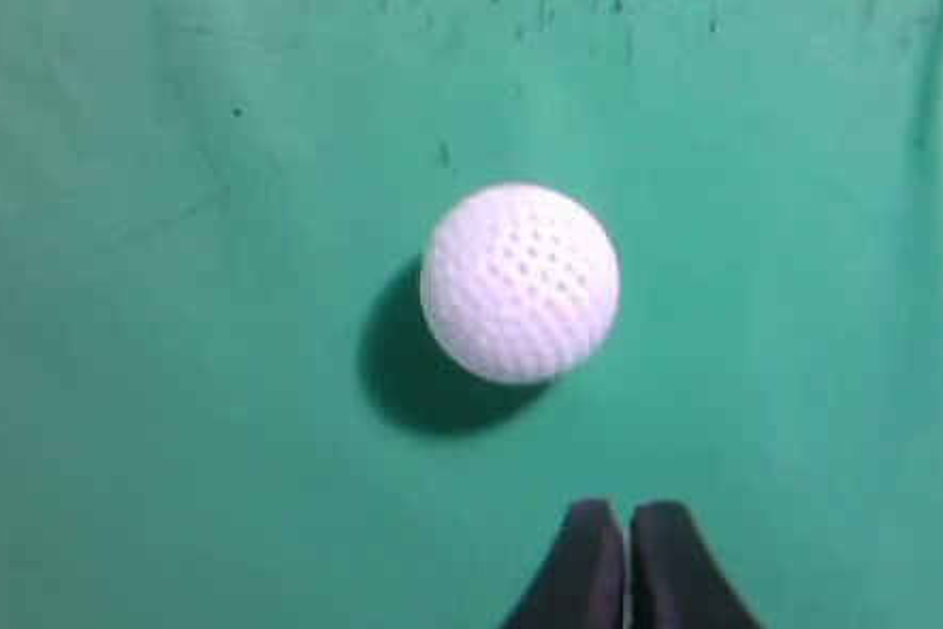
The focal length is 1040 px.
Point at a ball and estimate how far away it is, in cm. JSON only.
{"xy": [521, 280], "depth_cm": 19.7}
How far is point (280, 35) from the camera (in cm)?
23.8
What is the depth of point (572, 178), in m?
0.238
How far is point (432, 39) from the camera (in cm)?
23.9
